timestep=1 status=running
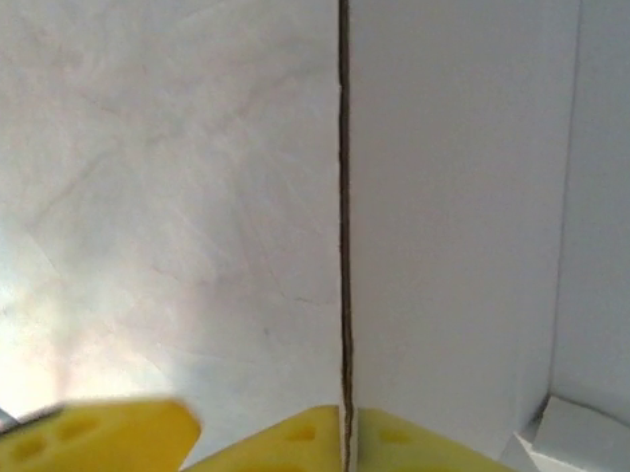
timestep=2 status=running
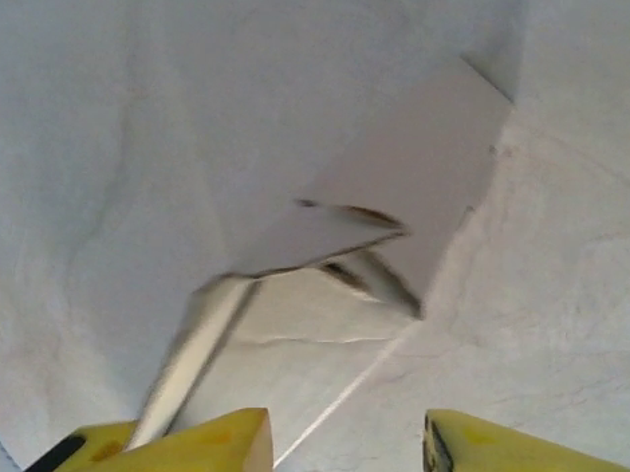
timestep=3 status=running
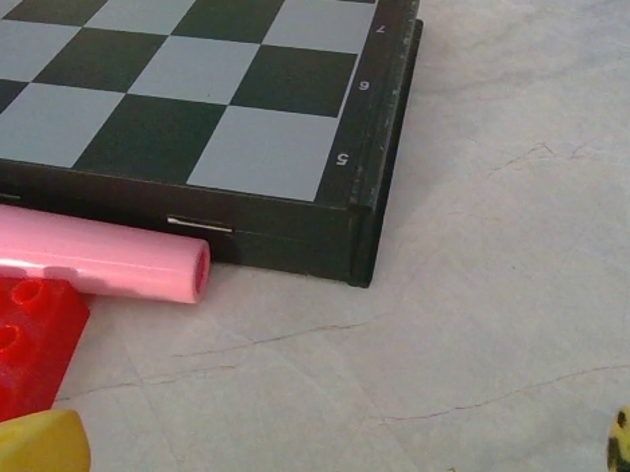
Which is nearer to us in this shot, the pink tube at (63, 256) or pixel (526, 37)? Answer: the pink tube at (63, 256)
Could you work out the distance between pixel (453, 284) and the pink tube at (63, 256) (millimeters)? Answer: about 131 mm
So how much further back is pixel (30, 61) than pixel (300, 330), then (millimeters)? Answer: about 37 mm
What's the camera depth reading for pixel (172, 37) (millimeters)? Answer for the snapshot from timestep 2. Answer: about 250 mm
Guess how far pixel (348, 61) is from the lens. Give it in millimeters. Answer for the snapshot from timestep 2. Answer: about 212 mm
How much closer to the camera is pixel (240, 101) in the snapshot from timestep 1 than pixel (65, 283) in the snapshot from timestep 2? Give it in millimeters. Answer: 108 mm
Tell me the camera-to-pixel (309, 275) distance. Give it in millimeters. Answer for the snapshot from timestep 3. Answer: about 188 mm
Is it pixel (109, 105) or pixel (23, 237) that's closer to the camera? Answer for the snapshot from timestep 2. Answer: pixel (109, 105)
